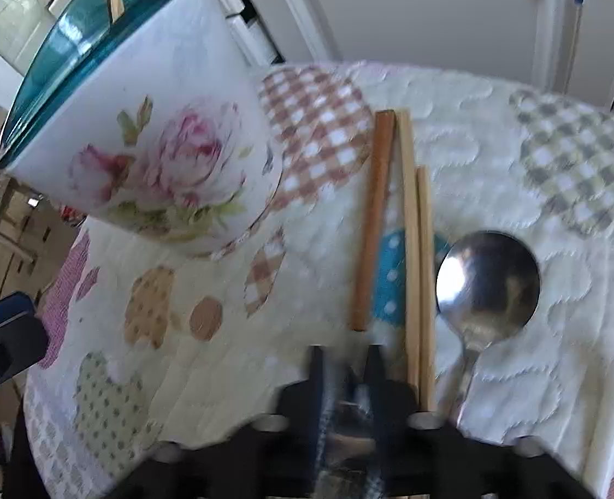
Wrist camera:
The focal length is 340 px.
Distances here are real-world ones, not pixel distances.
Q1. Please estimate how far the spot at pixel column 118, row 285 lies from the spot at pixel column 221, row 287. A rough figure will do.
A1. That's roughly 92 mm.

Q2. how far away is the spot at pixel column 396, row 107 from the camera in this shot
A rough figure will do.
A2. That's 171 mm.

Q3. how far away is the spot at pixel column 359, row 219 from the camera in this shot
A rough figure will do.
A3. It's about 151 mm away.

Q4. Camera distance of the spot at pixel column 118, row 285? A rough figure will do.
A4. Approximately 201 mm.

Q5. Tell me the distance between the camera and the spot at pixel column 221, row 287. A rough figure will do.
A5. It's 165 mm away.

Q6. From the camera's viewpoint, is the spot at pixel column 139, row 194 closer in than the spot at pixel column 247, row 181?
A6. Yes

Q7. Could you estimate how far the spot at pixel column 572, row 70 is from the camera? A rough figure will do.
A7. Roughly 232 mm.

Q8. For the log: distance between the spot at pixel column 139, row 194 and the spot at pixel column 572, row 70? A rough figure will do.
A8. About 394 mm.

